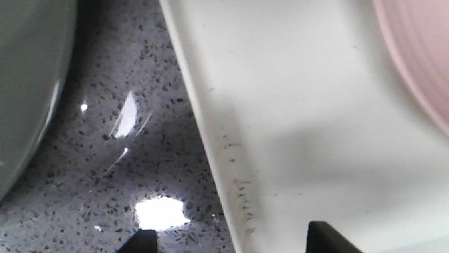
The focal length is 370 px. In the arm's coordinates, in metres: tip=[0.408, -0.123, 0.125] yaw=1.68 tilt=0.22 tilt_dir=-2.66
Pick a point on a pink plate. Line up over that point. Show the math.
Pink plate: at (429, 28)
Spot straight below the gripper: (235, 212)
Offset right in the picture ≈ 0.076 m
Offset up in the picture ≈ 0.077 m
Picture right, in the arm's axes = (cos(yaw), sin(yaw)) = (cos(1.68), sin(1.68)) = (-0.109, 0.994)
Picture up, in the arm's axes = (-sin(yaw), cos(yaw)) = (-0.994, -0.109)
Move = offset right × picture right + offset up × picture up = 0.076 × (-0.109, 0.994) + 0.077 × (-0.994, -0.109) = (-0.085, 0.067) m
Goal = tip + move = (0.408, -0.123) + (-0.085, 0.067) = (0.323, -0.056) m
Distance to move = √((-0.085)² + 0.067²) = 0.108 m
Lined up before the move (within 0.02 m)? 0.108 ≥ 0.02, so no
